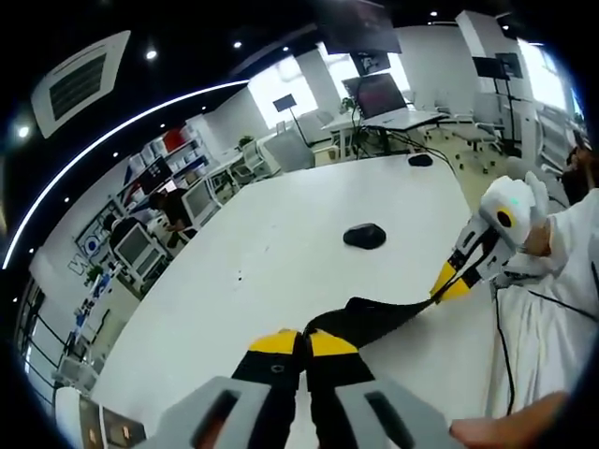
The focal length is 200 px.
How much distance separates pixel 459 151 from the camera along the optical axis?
194.9cm

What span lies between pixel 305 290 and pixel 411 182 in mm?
472

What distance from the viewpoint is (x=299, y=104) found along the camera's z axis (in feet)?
14.251

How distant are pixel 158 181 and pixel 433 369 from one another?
3.184 m

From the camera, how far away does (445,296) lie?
0.611 ft

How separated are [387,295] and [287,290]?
0.707 feet

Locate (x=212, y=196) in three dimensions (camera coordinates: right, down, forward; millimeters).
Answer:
(-1072, -484, 2153)

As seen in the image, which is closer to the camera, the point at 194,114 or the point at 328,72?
the point at 328,72

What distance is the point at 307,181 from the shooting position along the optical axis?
87.2cm

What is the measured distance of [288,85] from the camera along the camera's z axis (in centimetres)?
405.1

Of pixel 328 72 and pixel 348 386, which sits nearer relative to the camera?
pixel 348 386

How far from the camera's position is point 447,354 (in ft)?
0.629

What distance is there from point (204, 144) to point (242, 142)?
6.814 feet

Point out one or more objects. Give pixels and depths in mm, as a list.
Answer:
- black mouse (364,236): 422 mm
- screen (379,94): 737 mm
- white table (271,270): 504 mm

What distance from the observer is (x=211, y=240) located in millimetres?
818

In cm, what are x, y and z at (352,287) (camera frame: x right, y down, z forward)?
(9.7, 9.8, 36.9)

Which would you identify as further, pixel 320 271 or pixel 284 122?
pixel 284 122

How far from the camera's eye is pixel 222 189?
4662 millimetres
